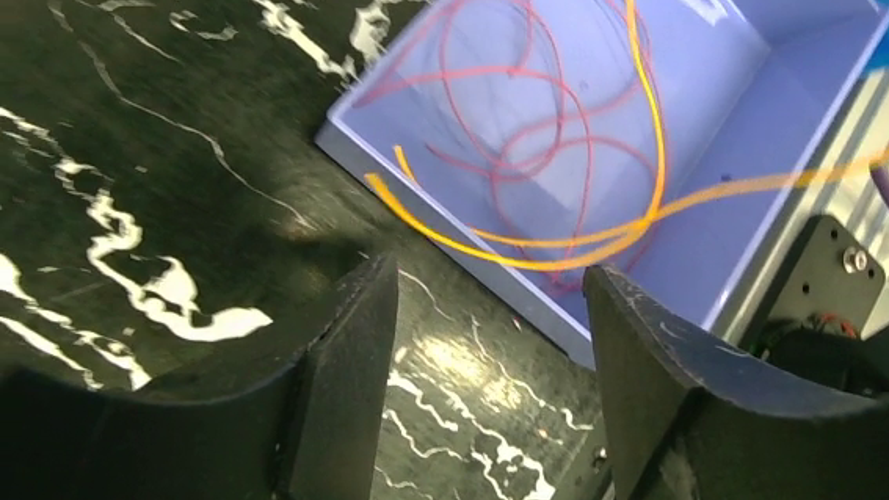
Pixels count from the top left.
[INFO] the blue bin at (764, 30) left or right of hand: Right.
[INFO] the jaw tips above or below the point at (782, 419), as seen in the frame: Above.
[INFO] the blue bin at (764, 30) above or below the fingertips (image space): Above.
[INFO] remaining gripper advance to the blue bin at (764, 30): 22.4 centimetres.
